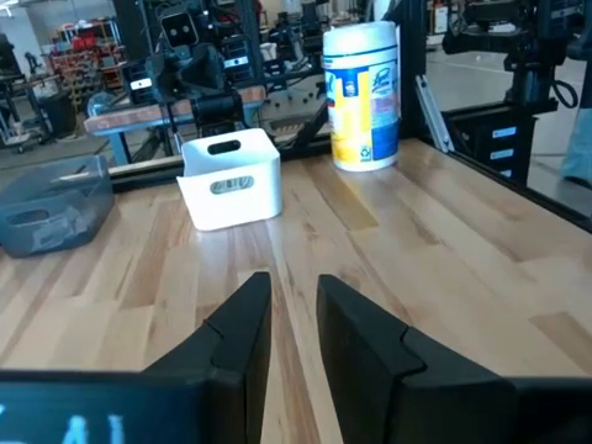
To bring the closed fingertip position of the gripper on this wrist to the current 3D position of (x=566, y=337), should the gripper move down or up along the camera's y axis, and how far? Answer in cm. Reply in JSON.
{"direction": "down", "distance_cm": 6.5}

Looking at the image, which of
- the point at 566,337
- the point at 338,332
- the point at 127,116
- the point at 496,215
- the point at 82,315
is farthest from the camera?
the point at 127,116

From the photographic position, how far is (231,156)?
65.5 centimetres

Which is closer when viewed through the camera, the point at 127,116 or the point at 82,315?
the point at 82,315

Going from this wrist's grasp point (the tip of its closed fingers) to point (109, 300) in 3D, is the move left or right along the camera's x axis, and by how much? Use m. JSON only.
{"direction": "left", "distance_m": 0.205}

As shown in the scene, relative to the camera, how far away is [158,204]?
65.3 centimetres

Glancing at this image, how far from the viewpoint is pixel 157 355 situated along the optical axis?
1.096 feet

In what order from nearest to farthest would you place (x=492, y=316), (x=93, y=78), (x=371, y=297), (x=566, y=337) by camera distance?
1. (x=566, y=337)
2. (x=492, y=316)
3. (x=371, y=297)
4. (x=93, y=78)

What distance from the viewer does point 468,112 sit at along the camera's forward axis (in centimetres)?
81.4

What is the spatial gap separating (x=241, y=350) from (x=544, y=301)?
1.159ft

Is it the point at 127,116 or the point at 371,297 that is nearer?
the point at 371,297

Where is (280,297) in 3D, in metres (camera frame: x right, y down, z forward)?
(-0.016, 0.074, 0.388)

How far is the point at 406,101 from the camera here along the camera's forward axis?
2.509ft

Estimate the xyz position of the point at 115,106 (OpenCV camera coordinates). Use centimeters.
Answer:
(-79.5, -50.6, 169.4)

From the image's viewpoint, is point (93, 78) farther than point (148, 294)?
Yes

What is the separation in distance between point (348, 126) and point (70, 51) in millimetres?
5021

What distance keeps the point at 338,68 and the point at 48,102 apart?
5.03m

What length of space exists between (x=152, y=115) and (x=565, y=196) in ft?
7.33

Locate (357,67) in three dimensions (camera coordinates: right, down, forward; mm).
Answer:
(88, -226, 594)

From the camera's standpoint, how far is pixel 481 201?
0.51 m

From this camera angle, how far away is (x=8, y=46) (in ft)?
13.82

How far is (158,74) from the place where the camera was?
515mm

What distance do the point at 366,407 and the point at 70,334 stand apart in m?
0.39

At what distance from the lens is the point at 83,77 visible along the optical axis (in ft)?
14.94

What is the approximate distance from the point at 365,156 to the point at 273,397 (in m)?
0.45

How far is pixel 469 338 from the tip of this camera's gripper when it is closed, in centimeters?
25.3

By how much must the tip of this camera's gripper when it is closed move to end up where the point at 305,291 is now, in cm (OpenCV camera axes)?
(0.7, 4.8, 28.2)
